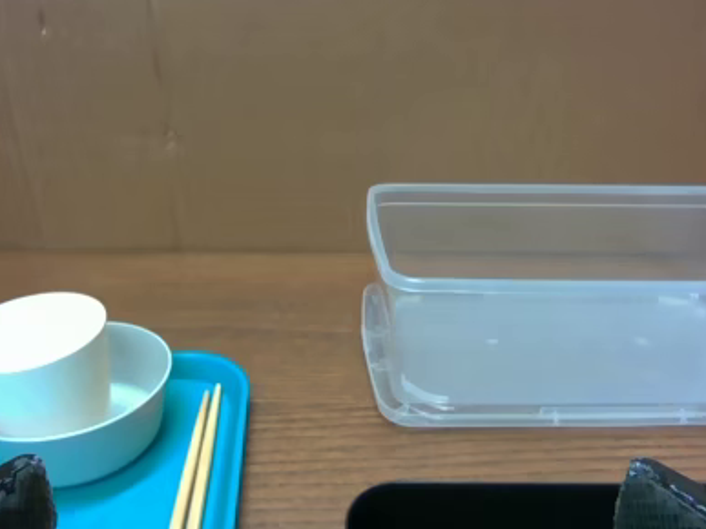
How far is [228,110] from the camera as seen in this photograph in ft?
1.88

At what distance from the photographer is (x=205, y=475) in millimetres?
331

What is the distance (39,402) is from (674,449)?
371 millimetres

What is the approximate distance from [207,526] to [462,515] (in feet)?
0.43

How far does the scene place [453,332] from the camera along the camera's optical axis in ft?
1.19

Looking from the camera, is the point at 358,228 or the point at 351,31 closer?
the point at 351,31

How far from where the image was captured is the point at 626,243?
526mm

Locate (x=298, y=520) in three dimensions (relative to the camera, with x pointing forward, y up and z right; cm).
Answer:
(31.4, -13.7, -2.9)

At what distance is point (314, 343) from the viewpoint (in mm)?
475

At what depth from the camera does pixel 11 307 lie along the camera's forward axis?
328 millimetres

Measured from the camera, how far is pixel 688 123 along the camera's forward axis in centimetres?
59.7

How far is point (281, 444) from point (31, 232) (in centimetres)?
41.9

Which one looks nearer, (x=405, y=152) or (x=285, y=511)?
(x=285, y=511)

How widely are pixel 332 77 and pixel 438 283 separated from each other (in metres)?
0.30

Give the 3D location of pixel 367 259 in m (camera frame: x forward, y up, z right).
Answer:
(0.625, 0.005, 0.015)

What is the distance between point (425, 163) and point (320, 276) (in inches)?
6.20

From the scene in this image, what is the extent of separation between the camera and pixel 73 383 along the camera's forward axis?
0.30 meters

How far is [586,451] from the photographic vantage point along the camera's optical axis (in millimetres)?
368

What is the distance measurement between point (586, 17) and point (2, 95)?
21.87 inches

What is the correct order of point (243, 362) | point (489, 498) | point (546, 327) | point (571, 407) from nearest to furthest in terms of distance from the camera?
point (489, 498)
point (546, 327)
point (571, 407)
point (243, 362)

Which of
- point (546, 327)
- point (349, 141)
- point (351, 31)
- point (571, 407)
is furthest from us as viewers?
point (349, 141)

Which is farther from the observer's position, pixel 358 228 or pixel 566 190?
pixel 358 228

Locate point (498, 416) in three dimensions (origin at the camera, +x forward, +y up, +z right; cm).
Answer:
(38.8, -10.0, 9.5)
